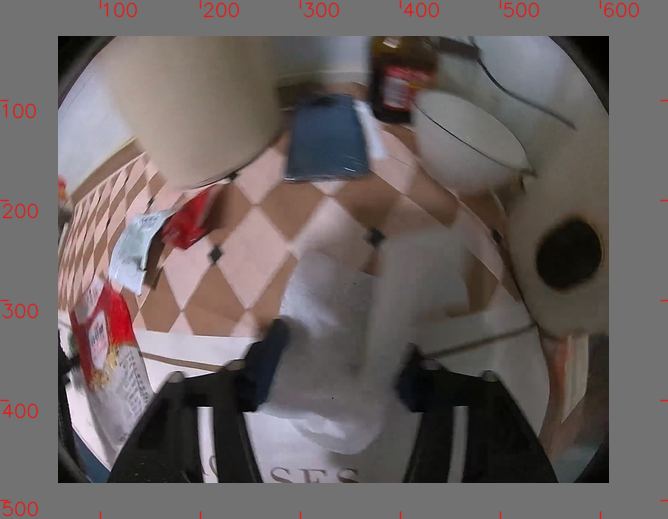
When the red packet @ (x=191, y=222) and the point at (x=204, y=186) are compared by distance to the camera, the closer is the red packet @ (x=191, y=222).
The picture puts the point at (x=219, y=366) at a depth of 0.135m.
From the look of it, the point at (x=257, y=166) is 0.198m from the camera.
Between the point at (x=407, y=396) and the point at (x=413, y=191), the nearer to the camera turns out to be the point at (x=407, y=396).
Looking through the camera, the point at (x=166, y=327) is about 0.144m away.
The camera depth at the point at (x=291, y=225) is 0.173m.
